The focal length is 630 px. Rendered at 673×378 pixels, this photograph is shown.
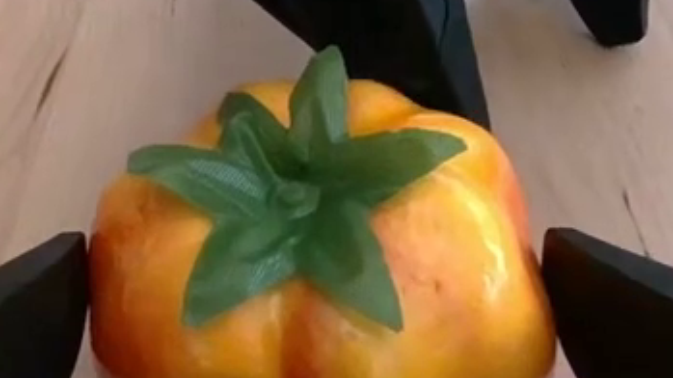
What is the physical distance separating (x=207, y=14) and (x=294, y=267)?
0.151 meters

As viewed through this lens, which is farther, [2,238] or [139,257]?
[2,238]

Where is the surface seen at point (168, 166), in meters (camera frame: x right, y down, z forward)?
(-0.026, -0.003, 0.094)

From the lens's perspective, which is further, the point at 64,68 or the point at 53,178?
the point at 64,68

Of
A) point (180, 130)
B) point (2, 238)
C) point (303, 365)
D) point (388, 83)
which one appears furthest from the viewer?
point (180, 130)

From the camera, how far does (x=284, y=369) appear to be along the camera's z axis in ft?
0.285

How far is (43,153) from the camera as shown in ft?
0.598

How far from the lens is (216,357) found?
86 mm

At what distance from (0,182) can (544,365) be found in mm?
156

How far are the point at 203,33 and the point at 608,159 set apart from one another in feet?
0.427

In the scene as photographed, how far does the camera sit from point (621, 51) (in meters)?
0.199

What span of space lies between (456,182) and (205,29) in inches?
5.63

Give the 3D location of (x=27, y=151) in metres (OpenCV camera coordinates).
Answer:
(-0.096, -0.012, 0.182)

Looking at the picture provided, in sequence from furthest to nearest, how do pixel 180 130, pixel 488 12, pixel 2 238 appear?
1. pixel 488 12
2. pixel 180 130
3. pixel 2 238

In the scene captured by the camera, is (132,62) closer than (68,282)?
No

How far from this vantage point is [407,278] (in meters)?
0.089

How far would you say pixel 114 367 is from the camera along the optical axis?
0.092 meters

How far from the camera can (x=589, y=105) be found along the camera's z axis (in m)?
0.187

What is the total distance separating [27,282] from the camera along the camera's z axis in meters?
0.080

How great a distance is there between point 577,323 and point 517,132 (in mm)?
89

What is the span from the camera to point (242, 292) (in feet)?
0.286

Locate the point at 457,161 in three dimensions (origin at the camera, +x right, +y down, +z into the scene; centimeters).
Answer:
(1.8, -0.4, 9.9)

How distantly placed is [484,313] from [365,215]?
21 mm
